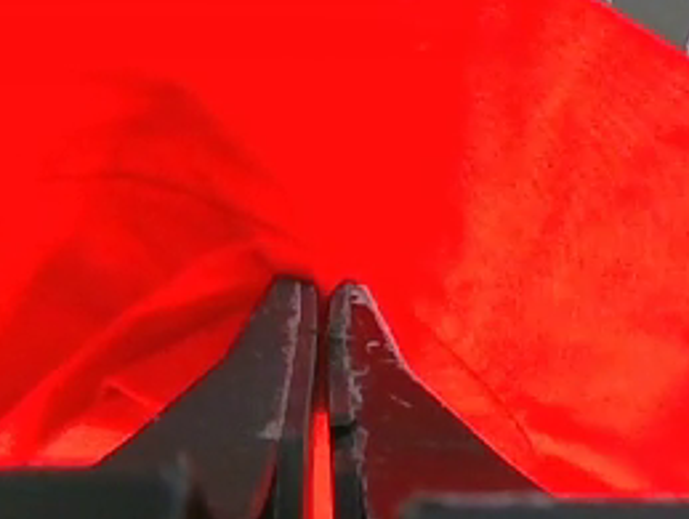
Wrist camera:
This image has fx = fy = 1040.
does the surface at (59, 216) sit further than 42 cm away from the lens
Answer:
No
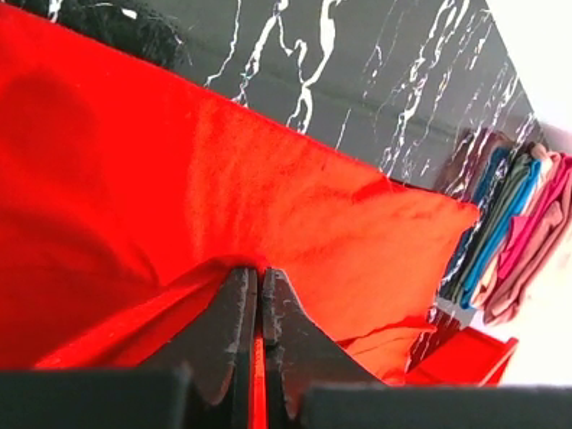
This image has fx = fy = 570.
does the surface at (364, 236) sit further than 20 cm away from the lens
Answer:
Yes
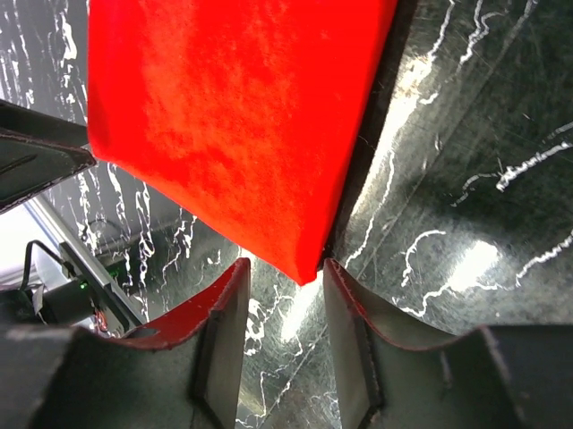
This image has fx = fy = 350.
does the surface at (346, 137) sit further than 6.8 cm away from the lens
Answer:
Yes
